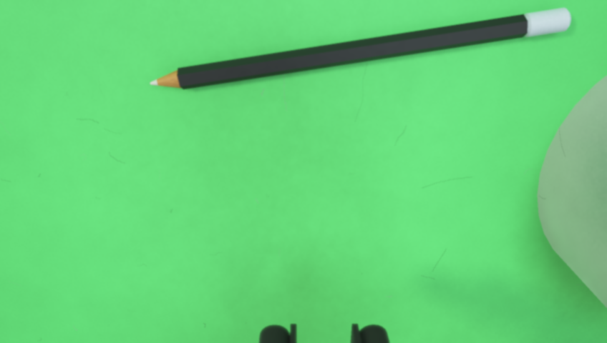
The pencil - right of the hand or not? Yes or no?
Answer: Yes
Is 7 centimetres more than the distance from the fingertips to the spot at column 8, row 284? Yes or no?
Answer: No
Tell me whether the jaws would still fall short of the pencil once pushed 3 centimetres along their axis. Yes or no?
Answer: Yes
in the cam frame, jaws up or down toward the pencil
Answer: Up
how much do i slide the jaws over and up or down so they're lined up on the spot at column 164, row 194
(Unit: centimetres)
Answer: Left: 5.9 centimetres, up: 1.0 centimetres
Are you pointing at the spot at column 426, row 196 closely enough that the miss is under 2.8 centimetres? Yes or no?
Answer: No
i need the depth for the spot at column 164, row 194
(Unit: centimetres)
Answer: 18.8 centimetres
